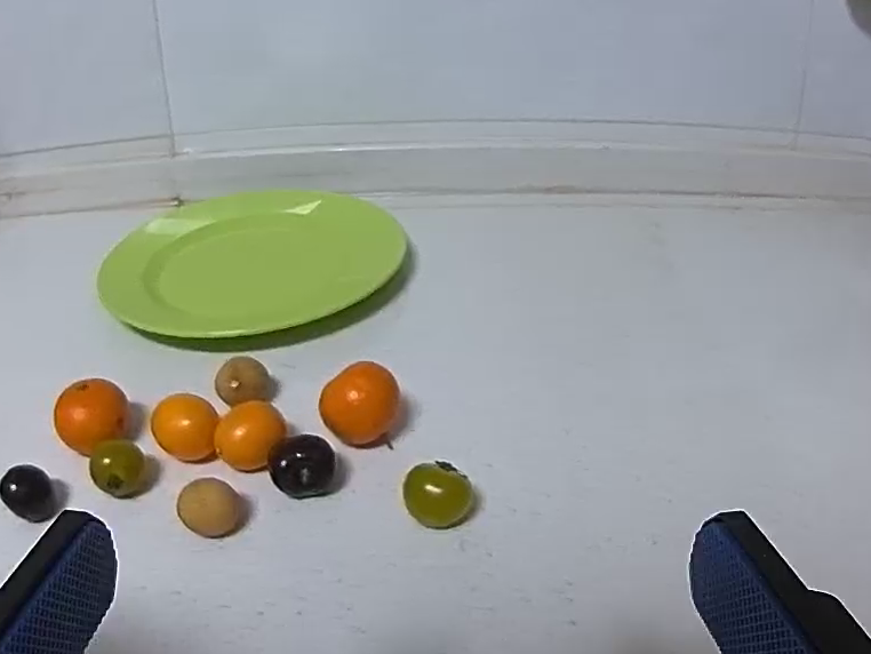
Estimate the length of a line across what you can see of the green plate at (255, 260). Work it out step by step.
True span ≈ 21.9 cm
Edge pixels: (98, 294), (403, 233)
Span in the image = √((403 - 98)² + (294 - 233)²) = 311 px
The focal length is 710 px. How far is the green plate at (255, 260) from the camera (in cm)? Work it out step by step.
Depth = focal length × true span / span in the image = 710 × 21.9 / 311 = 50.0 cm
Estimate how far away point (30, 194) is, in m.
0.627
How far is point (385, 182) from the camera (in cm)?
61.6
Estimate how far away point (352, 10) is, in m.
0.553
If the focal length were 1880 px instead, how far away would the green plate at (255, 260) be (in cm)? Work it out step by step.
Depth = focal length × true span / span in the image = 1880 × 21.9 / 311 = 132.4 cm
